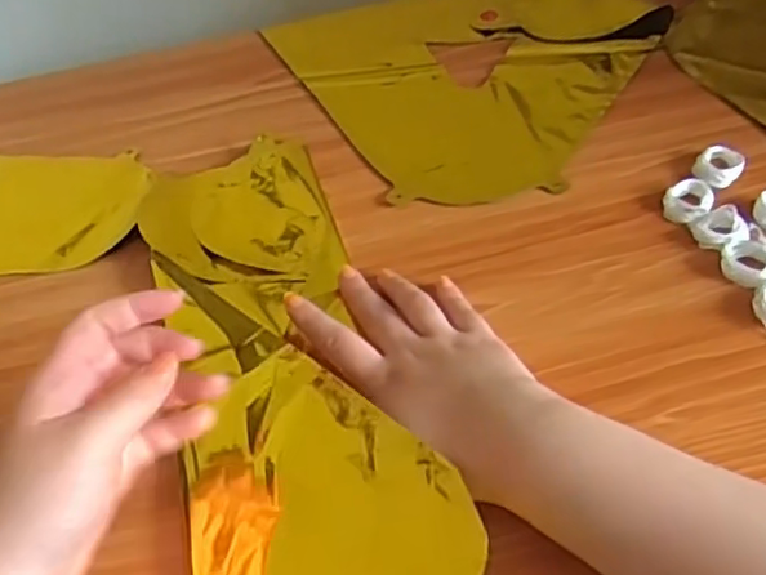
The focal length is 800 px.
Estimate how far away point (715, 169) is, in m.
0.52
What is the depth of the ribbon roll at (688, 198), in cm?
51.2
